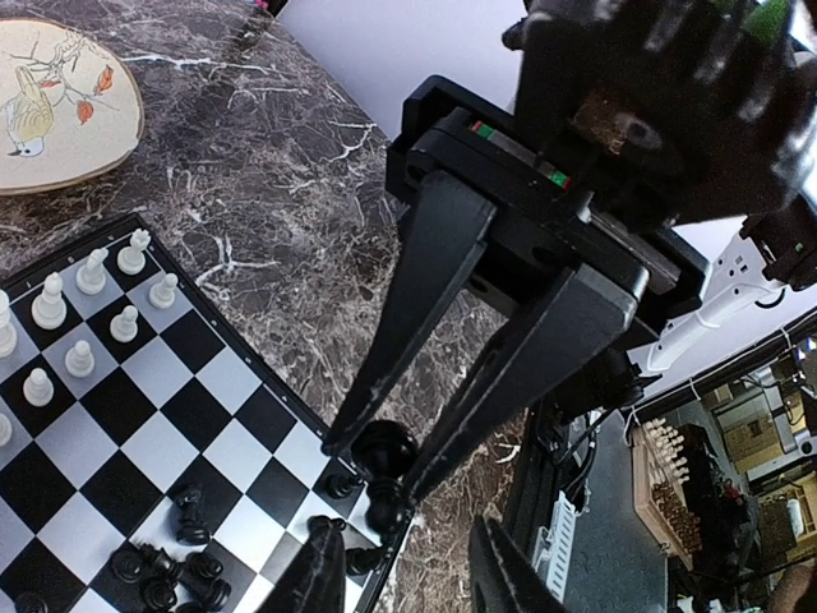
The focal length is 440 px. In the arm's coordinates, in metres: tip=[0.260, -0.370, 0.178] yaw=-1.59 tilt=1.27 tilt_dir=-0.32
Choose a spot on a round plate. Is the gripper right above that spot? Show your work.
Round plate: at (51, 102)
Where the gripper would land: (213, 567)
Error right in the picture ~ -0.215 m
Error up in the picture ~ 0.249 m
Picture right, in the arm's axes = (cos(yaw), sin(yaw)) = (cos(-1.59), sin(-1.59)) = (-0.019, -1.000)
Picture up, in the arm's axes = (-sin(yaw), cos(yaw)) = (1.000, -0.019)
Move = error right * picture right + error up * picture up = -0.215 * (-0.019, -1.000) + 0.249 * (1.000, -0.019) = (0.253, 0.210) m
New position = tip + move = (0.260, -0.370) + (0.253, 0.210) = (0.513, -0.160) m
Distance to move = sqrt(0.253**2 + 0.210**2) = 0.329 m
Lined up (within 0.02 m)? 0.329 >= 0.02, so no
